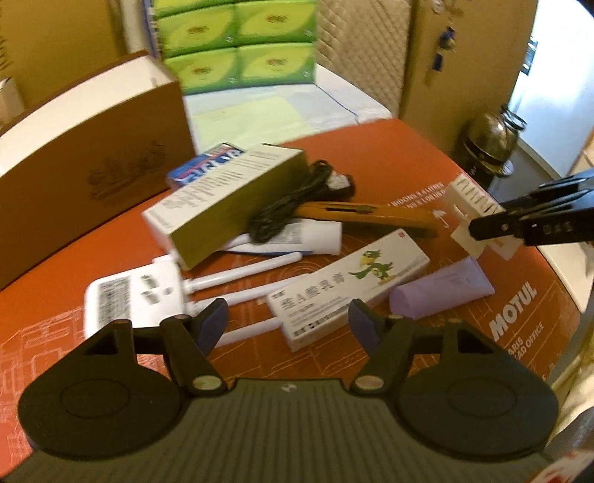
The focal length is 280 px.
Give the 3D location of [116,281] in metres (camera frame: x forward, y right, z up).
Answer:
(0.182, -0.134, -0.035)

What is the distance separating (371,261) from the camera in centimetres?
20.0

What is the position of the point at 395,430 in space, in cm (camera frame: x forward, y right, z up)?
(4.3, 2.1, -3.9)

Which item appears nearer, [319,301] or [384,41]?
[319,301]

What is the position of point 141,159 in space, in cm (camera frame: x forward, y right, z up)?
(24.4, -15.0, 7.8)

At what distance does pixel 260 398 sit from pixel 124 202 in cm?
28.2

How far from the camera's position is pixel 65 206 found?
0.215 m

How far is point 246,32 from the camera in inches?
14.07

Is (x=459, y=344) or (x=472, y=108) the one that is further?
(x=472, y=108)

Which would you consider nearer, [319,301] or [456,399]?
[456,399]

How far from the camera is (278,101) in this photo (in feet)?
1.334

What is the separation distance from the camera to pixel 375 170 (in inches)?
12.01

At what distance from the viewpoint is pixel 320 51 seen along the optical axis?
609 mm

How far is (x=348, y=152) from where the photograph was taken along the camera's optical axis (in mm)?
327

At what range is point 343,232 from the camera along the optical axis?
0.249 metres

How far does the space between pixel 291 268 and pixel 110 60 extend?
0.536 m

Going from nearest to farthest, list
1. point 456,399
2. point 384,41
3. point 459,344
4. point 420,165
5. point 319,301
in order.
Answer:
1. point 456,399
2. point 459,344
3. point 319,301
4. point 420,165
5. point 384,41

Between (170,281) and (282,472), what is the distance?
171 millimetres

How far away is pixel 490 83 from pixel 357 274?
4.096 feet

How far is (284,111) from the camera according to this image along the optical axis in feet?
1.269

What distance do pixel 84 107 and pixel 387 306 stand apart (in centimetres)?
51.0

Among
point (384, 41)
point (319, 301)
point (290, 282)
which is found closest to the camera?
point (319, 301)

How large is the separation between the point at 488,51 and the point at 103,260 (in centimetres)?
131.8
